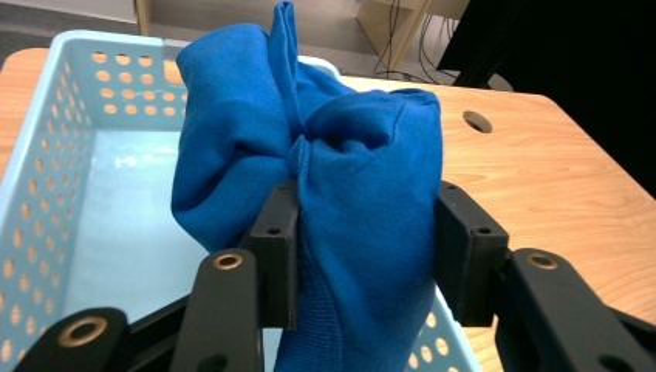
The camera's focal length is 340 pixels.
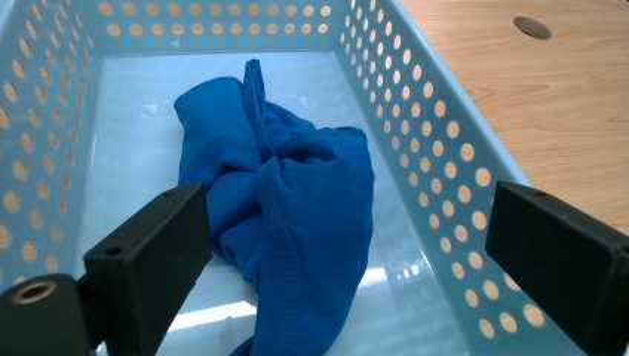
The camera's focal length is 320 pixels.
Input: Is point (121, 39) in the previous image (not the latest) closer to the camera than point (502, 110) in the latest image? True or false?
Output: True
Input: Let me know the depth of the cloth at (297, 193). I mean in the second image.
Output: 124 millimetres
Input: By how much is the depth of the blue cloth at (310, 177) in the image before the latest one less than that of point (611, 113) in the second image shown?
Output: 238 millimetres
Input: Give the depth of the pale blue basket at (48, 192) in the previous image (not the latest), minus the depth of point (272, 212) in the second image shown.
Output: 58 millimetres
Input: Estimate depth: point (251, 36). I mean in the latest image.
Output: 269 millimetres
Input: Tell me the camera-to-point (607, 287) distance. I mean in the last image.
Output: 62 millimetres
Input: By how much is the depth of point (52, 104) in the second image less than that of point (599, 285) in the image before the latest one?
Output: 188 millimetres
